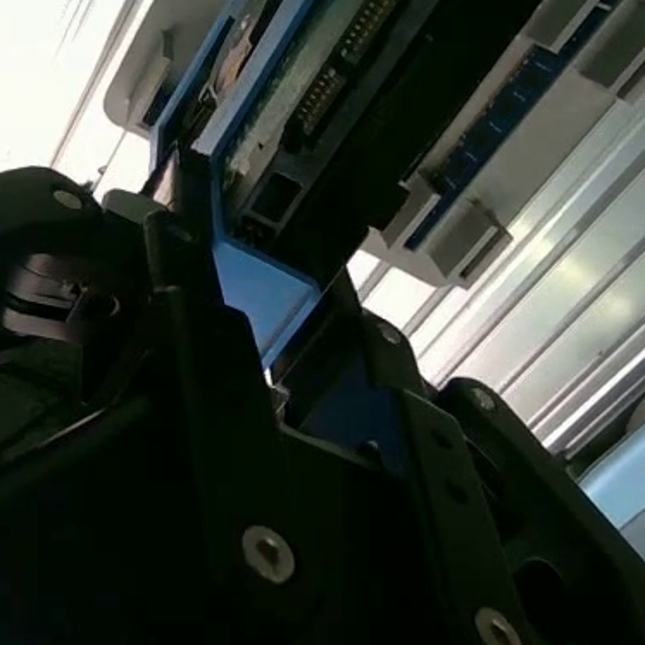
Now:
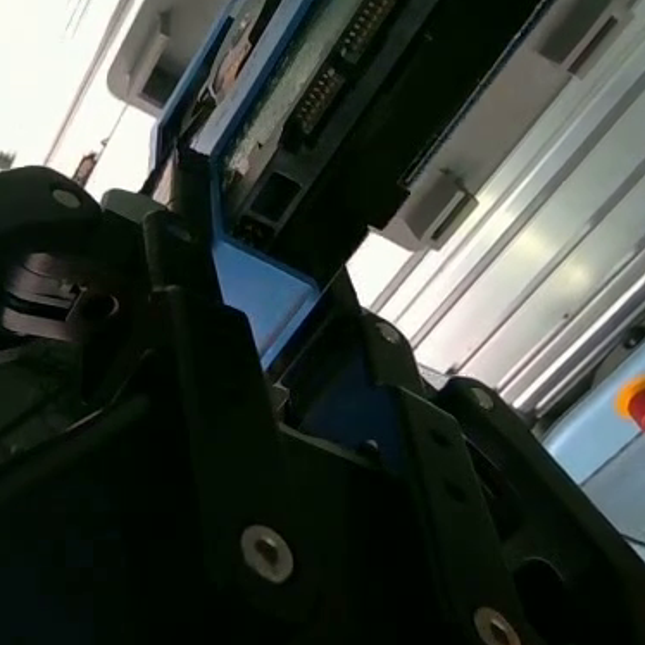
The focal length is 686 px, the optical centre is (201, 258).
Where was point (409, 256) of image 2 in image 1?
[433, 291]
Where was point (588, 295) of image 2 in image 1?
[625, 332]
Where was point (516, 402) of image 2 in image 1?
[544, 443]
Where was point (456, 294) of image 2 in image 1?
[482, 331]
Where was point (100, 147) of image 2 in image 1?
[97, 175]
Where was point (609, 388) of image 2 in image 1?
out of view
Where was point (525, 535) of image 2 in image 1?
on the gripper
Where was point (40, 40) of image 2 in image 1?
[30, 60]
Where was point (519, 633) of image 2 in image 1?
on the gripper
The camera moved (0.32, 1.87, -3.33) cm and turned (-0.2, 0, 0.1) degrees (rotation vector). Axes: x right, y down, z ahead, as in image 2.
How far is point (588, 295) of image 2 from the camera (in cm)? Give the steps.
Match in image 1: (625, 332)
Lens distortion: small
With the camera's turn undone = (625, 332) rotated by (0.2, 0, -0.1) degrees = (625, 329)
Parallax in x = 625 - 588 = 37 px
Pixels from centre = 625 - 201 = 424 px
Depth = (focal length * move right - pixels from centre * move ahead) / parallax = (686 * 0.32 - 424 * (-3.33)) / 37 = (219.52 - (-1411.92)) / 37 = 1631.44 / 37 = 44.1 cm
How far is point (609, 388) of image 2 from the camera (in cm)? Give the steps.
Match in image 1: out of view, so can't triangulate
Depth: about 42.4 cm
